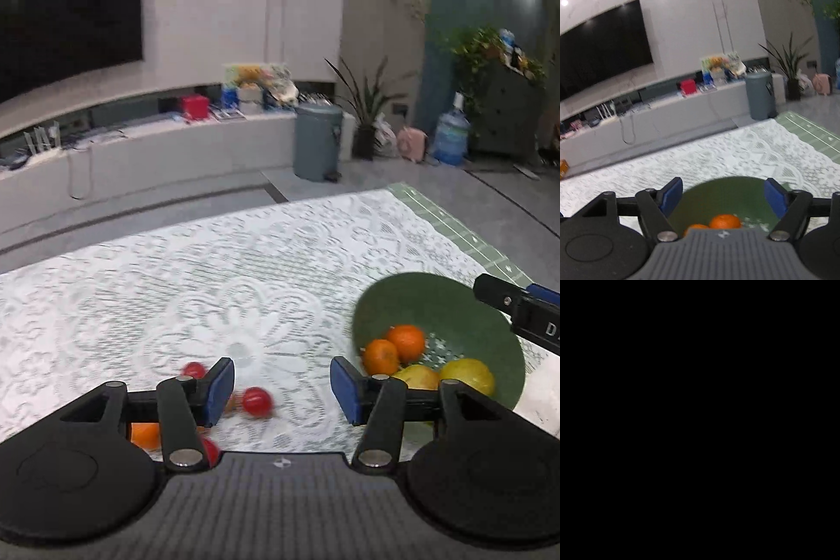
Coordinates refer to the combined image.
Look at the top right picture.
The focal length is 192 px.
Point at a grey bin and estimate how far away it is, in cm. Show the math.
Pixel: (760, 96)
Edges: (747, 96), (774, 93)
Size in pixels = sqrt((774 - 747)^2 + (96 - 93)^2) = 27 px
Physical size: about 23.8 cm
Distance from the camera = focal length * physical size / size in pixels = 192 * 23.8 / 27 = 169.2 cm
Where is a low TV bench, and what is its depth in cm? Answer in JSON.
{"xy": [650, 119], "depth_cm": 166.4}
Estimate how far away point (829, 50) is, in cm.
206.7
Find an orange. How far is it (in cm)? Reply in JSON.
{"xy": [725, 220], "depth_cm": 26.5}
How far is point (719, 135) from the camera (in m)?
0.62
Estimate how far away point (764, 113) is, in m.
1.67
